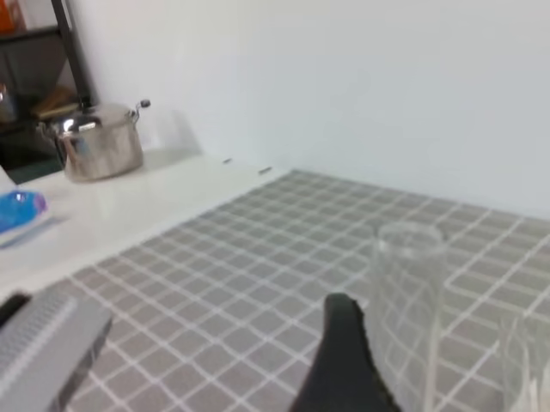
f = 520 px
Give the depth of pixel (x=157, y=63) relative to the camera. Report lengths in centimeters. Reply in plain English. 131.7 centimetres or so.
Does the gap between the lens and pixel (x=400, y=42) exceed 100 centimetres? No
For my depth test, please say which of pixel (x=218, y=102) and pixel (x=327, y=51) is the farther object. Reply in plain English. It's pixel (x=218, y=102).
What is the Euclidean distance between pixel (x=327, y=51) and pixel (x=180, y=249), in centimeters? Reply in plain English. Around 41.6 centimetres.
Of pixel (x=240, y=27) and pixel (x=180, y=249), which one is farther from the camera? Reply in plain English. Pixel (x=240, y=27), I'd say.
